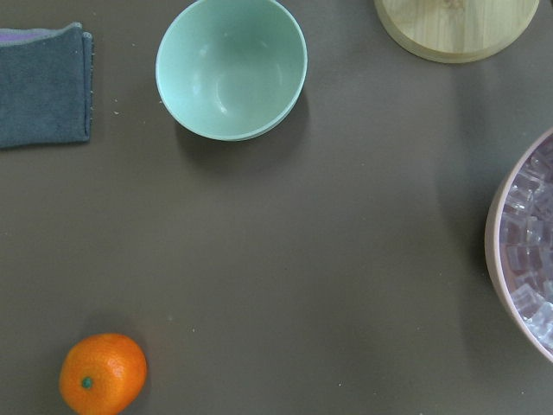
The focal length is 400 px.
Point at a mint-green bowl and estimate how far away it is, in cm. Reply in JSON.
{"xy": [231, 64], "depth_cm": 38.6}
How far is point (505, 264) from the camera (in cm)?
33.2
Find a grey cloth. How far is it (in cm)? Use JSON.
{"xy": [45, 64], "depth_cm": 42.4}
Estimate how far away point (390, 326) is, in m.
0.36
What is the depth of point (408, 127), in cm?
37.4
